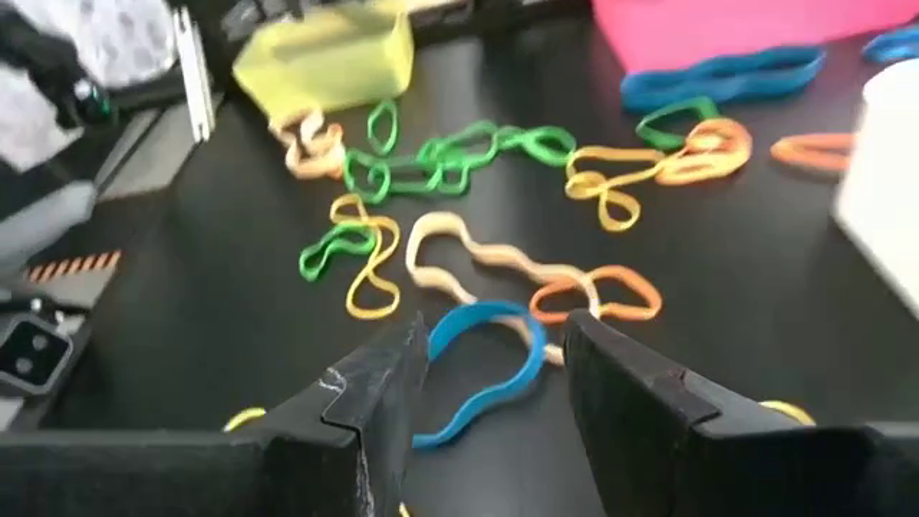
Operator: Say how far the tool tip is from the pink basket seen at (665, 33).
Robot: 38.2cm
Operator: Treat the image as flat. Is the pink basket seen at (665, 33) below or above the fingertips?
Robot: above
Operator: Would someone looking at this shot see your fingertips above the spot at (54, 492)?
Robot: yes
